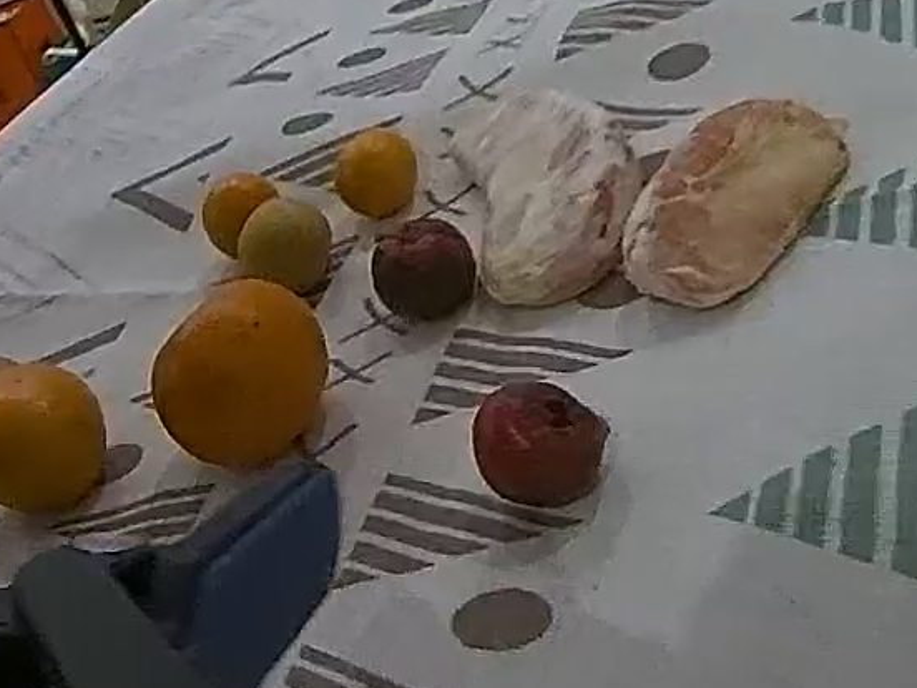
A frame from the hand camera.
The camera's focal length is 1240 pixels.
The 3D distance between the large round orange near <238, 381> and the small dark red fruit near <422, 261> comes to 5.7 centimetres.
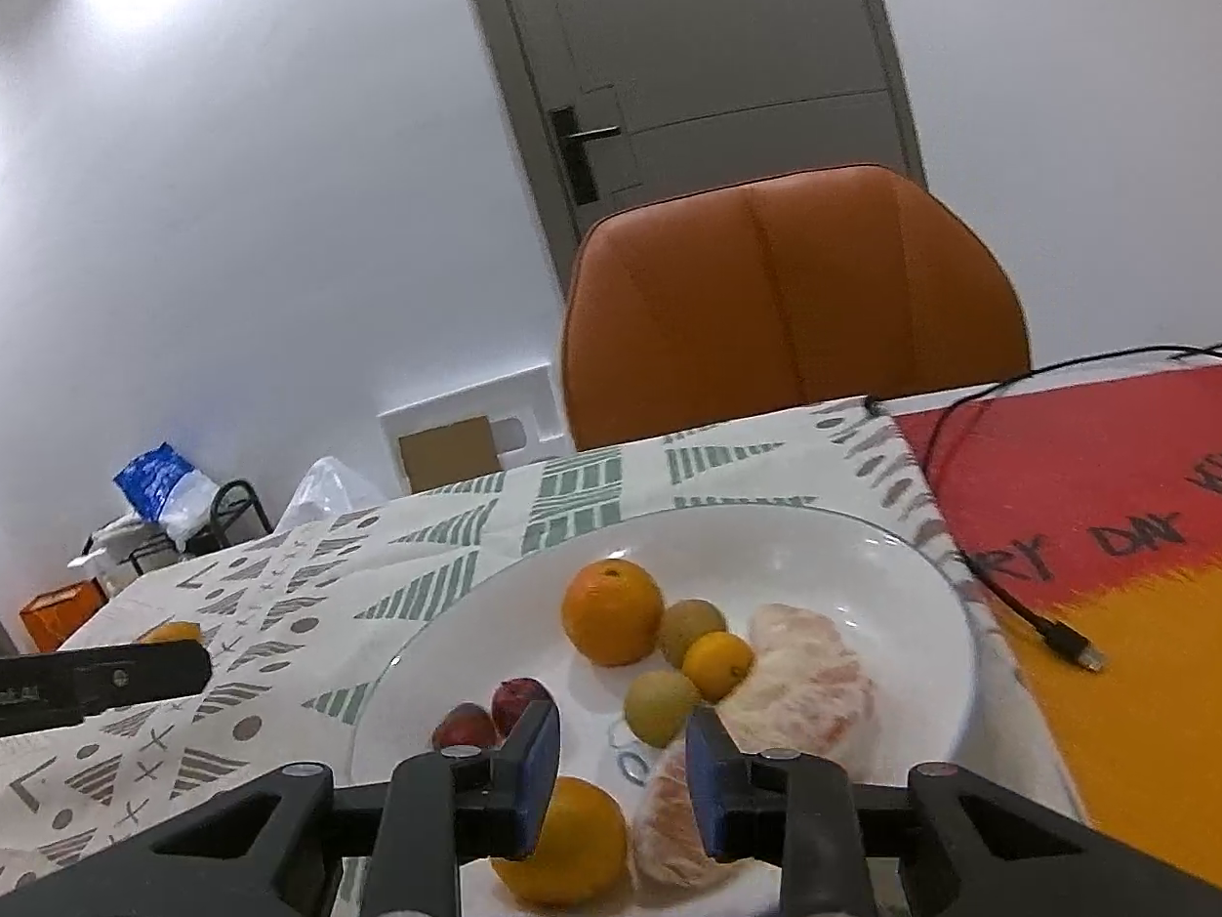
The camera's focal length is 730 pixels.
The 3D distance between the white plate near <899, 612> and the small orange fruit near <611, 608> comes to 10.6 centimetres.
